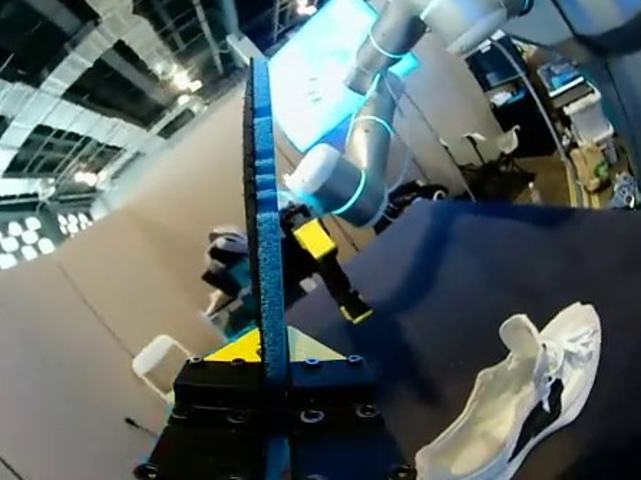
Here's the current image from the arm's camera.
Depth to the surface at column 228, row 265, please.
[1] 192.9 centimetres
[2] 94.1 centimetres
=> [1]
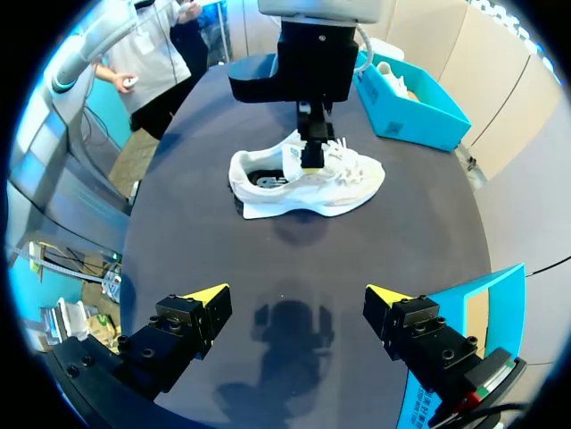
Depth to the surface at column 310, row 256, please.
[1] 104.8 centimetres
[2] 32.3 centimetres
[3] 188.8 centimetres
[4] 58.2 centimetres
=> [2]
